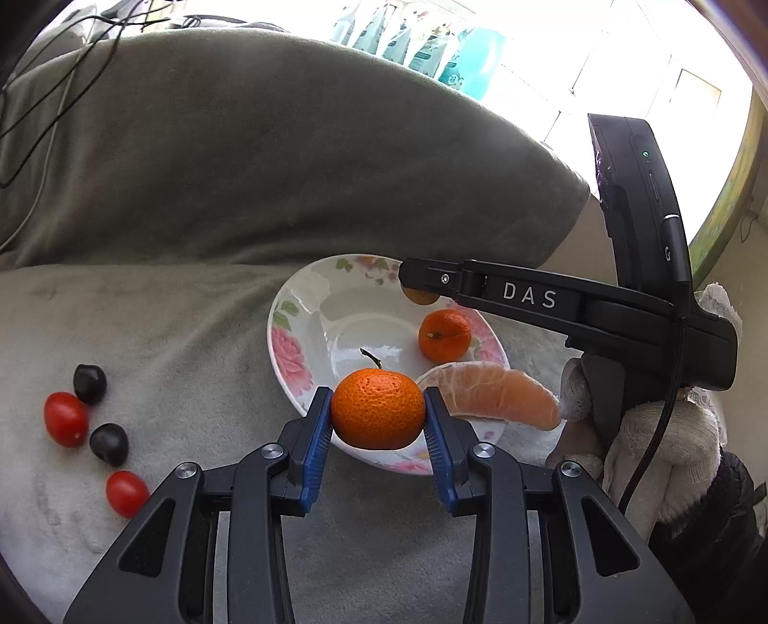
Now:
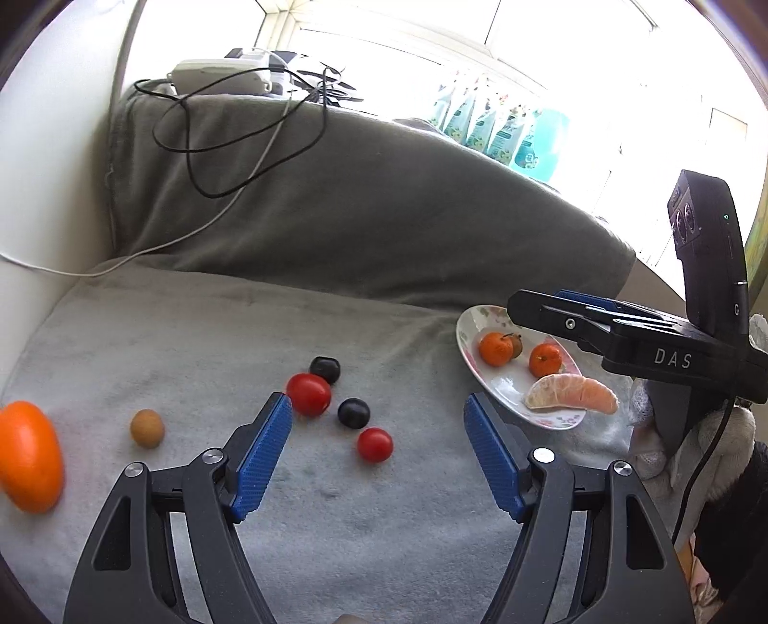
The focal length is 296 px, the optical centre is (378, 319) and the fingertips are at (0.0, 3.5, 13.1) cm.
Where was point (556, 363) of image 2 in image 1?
[459, 343]
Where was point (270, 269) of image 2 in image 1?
[89, 245]
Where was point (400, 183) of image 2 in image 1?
[205, 100]
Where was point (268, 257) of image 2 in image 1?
[80, 233]
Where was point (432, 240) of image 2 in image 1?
[264, 171]
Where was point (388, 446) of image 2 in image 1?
[137, 498]
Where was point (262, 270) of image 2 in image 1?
[83, 248]
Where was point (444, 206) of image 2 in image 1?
[274, 120]
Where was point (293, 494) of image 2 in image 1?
[65, 542]
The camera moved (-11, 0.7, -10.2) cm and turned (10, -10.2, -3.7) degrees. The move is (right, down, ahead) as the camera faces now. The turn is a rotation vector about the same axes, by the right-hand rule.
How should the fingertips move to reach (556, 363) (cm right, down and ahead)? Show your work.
In image 1: (459, 343)
Lens distortion: too large to triangulate
Estimated depth ≈ 29.4 cm
Right of the camera ≈ 20.4 cm
Down from the camera ≈ 5.1 cm
Offset = (right, down, depth) − fingertips = (20.4, 5.1, 29.4) − (0.0, 3.5, 13.1) = (20.4, 1.6, 16.3) cm
Would closing now pinch that exact spot? no
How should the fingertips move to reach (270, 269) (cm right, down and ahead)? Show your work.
In image 1: (89, 245)
Lens distortion: too large to triangulate
Estimated depth ≈ 32.1 cm
Right of the camera ≈ -12.5 cm
Down from the camera ≈ -5.8 cm
Offset = (right, down, depth) − fingertips = (-12.5, -5.8, 32.1) − (0.0, 3.5, 13.1) = (-12.5, -9.3, 19.0) cm
Would closing now pinch that exact spot? no
